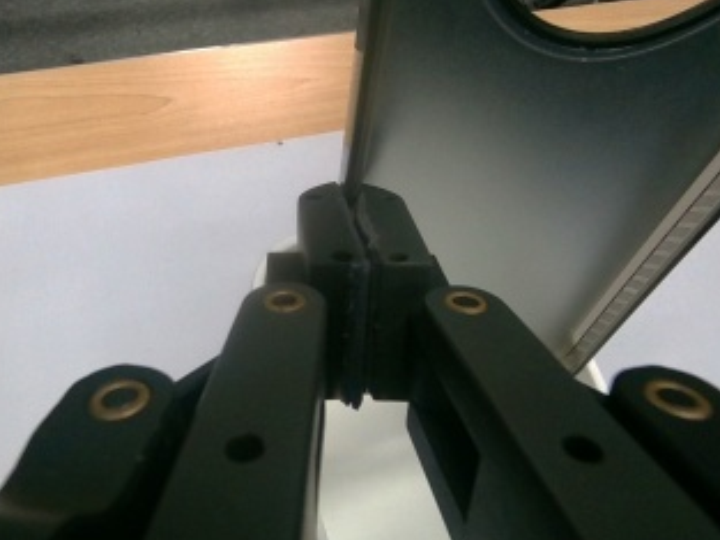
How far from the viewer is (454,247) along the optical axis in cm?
16.2

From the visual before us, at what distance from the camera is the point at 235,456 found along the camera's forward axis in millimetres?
55

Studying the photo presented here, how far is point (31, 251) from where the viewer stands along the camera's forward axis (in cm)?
22.4

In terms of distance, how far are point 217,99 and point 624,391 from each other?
302 millimetres

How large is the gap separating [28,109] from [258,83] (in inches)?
5.54

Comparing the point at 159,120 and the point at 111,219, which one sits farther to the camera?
the point at 159,120

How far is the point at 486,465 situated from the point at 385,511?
0.551ft

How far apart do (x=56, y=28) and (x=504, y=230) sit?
1343mm

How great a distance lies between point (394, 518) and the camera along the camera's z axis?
0.212 metres

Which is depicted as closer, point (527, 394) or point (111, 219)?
point (527, 394)

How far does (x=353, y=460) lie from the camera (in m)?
0.217

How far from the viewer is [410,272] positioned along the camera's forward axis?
88 mm

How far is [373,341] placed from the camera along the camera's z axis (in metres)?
0.091

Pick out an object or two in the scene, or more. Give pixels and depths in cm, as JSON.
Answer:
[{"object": "case", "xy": [516, 143], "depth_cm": 13.0}]

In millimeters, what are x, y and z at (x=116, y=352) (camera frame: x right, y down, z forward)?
(-109, 37, 214)

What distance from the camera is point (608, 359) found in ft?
0.886

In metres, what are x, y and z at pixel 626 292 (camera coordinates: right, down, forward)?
(0.090, 0.008, 0.178)

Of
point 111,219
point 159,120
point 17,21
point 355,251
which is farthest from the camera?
point 17,21
